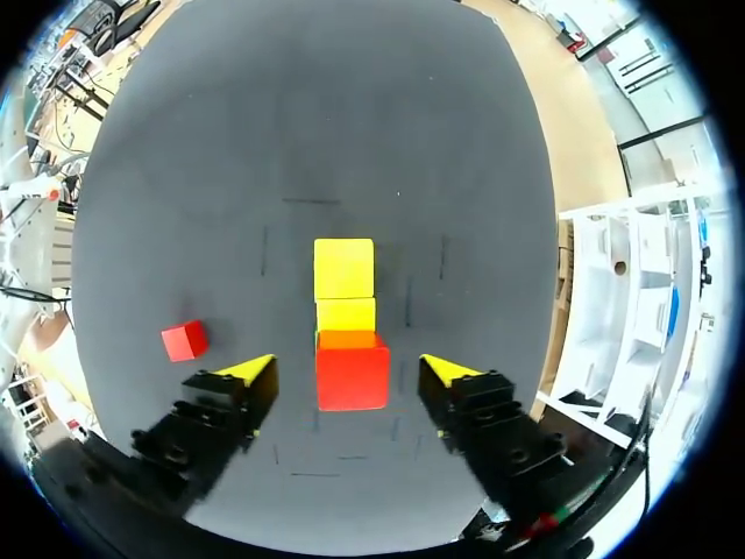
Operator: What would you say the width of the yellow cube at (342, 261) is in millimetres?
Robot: 29 mm
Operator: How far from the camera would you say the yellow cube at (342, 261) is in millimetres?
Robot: 124 mm
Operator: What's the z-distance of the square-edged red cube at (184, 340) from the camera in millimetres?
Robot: 166 mm
